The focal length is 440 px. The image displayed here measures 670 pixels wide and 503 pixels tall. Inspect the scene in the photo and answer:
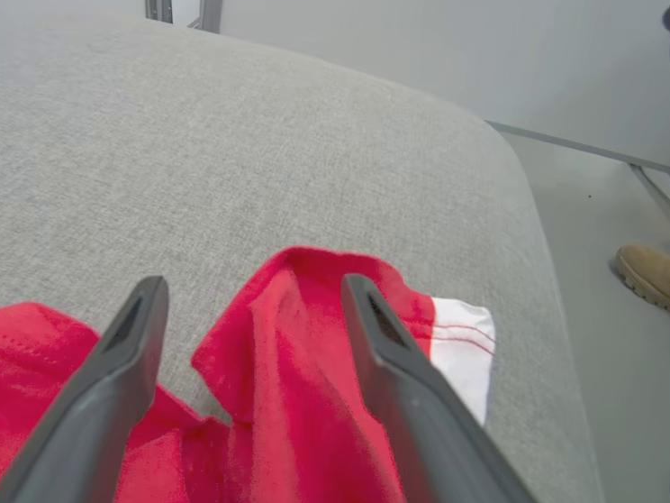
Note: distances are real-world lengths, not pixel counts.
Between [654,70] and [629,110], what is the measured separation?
61 millimetres

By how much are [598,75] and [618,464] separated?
1.697 ft

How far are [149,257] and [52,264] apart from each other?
0.122ft

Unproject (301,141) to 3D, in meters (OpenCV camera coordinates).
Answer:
(-0.021, -0.066, 0.261)

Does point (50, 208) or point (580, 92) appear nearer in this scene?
point (50, 208)

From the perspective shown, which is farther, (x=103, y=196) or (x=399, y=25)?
(x=399, y=25)

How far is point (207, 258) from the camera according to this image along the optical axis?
0.593 ft

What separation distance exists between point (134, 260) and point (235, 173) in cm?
7.7

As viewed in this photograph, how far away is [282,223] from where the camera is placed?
0.21 m

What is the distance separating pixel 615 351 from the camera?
653 millimetres

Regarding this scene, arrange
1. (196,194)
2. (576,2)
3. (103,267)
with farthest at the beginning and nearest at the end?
(576,2)
(196,194)
(103,267)

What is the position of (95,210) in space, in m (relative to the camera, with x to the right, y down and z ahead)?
(-0.107, -0.018, 0.182)

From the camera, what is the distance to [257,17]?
0.65 meters

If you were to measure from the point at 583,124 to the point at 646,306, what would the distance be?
0.954 feet

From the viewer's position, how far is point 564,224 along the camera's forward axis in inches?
32.13

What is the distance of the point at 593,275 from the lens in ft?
2.45

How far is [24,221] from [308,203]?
131 mm

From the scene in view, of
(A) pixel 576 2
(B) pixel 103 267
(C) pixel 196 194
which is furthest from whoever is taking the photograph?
(A) pixel 576 2

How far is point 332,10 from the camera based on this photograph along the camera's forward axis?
2.112ft

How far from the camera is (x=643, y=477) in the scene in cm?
53.8

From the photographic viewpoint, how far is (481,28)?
650 millimetres

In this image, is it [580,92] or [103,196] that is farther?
[580,92]

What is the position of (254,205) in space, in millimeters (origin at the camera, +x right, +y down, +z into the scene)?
(-40, -22, 212)
